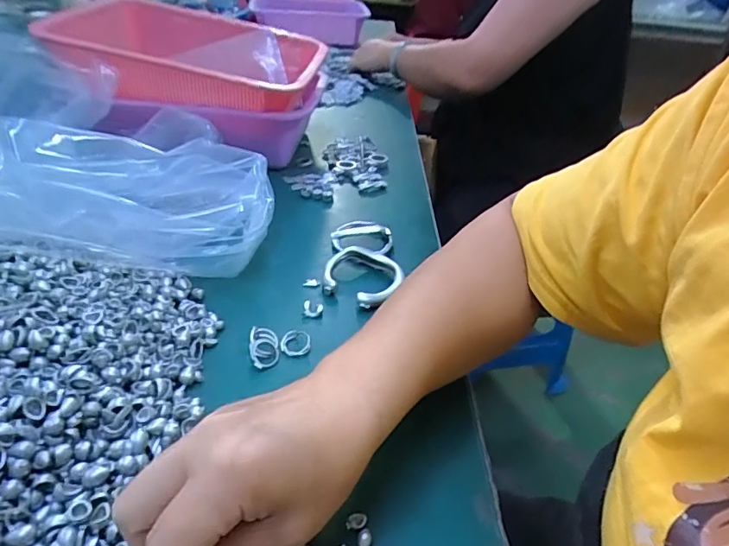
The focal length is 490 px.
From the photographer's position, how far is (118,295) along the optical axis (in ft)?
1.148

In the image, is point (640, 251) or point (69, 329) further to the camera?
point (69, 329)

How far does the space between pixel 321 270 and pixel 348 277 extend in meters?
0.029

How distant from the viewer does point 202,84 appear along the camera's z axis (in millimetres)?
546

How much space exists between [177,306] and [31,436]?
0.144 m

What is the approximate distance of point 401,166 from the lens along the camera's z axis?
2.005ft

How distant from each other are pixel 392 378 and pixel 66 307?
220 millimetres

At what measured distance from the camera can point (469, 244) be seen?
0.330 metres

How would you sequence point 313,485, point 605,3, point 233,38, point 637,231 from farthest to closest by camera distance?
1. point 605,3
2. point 233,38
3. point 637,231
4. point 313,485

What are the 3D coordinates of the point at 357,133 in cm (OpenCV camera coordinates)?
(-1.0, -19.4, 68.0)

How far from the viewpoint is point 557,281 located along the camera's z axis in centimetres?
28.6

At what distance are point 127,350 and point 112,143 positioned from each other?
0.175 m

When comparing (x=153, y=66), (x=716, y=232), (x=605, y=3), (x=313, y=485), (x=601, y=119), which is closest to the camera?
(x=716, y=232)

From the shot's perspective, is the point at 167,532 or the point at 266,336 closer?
the point at 167,532

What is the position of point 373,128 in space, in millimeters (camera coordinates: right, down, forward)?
(13, -208, 706)

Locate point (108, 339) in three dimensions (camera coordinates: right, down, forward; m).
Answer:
(-0.165, 0.043, 0.315)

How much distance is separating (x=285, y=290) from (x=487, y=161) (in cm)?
55.6

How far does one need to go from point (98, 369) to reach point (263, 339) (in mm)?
105

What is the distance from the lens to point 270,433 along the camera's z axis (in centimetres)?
20.9

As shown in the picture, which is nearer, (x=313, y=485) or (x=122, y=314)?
(x=313, y=485)

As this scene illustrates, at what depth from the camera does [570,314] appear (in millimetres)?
296

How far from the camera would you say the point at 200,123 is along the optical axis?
51.3 centimetres

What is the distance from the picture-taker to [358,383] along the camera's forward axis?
24.3cm
